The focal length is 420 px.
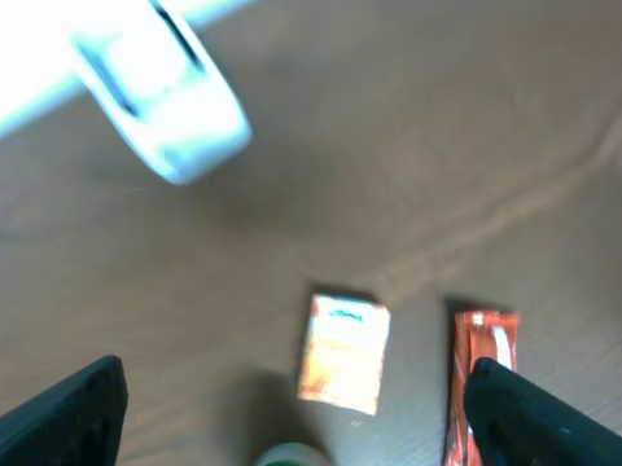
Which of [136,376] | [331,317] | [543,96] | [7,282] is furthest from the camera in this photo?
[543,96]

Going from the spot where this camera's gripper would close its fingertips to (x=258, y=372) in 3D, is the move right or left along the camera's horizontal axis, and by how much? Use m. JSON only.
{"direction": "left", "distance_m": 0.035}

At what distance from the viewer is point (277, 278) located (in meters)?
0.335

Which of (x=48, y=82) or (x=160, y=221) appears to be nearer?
(x=160, y=221)

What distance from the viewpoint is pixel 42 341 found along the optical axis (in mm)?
328

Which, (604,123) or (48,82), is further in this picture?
(48,82)

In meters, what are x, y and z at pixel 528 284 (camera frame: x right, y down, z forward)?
(0.165, 0.039, 0.328)

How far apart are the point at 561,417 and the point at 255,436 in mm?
278

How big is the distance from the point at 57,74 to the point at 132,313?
248mm

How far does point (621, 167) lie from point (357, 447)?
1.005 ft

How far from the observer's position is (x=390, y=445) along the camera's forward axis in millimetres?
300

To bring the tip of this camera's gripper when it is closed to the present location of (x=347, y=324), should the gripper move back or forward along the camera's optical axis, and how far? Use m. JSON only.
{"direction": "forward", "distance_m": 0.198}

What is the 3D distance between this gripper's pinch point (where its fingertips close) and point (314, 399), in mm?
204

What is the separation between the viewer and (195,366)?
1.046 feet

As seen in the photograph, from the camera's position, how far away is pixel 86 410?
0.259 feet

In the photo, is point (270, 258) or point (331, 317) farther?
point (270, 258)

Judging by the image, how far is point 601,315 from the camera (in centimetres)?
32.0

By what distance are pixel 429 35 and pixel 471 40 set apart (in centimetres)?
3.8

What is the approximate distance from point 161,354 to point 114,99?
0.197 metres

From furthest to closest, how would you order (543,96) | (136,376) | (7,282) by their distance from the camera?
(543,96) → (7,282) → (136,376)

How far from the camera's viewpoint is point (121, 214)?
35.5 centimetres

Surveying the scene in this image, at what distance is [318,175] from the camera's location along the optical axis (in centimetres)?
35.9

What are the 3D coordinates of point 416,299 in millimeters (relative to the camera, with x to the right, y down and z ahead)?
(81, 51, 327)

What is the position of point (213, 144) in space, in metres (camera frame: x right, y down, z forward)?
(-0.085, -0.076, 0.359)

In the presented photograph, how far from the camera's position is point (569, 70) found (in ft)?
1.242

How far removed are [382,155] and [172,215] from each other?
186mm

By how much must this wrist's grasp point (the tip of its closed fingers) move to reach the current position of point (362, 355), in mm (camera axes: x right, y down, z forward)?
(40, 50, 195)
